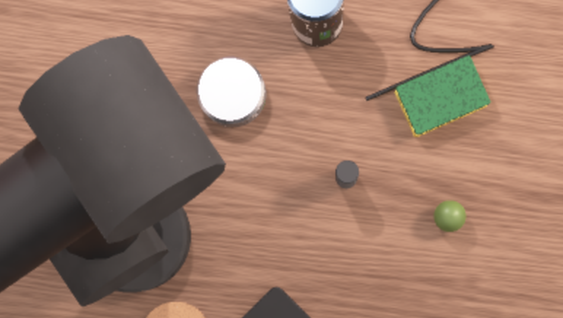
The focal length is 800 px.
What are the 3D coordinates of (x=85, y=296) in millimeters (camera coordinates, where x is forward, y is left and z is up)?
(803, 196, -138)

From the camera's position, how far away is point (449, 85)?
99.8 cm

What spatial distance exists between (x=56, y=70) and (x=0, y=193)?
0.353 feet

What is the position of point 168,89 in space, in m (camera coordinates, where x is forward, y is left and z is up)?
(0.606, 0.084, 0.051)

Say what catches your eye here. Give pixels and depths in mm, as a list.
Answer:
- sponge (442,97): 996 mm
- can (315,5): 923 mm

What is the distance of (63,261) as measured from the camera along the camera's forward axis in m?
0.81

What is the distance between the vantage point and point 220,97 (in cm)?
100.7

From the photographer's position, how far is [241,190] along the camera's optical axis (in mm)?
1027

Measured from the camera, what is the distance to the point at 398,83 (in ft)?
3.36

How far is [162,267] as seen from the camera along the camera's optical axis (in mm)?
987

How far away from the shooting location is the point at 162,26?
1059 mm

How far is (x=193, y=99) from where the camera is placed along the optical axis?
1.04 meters
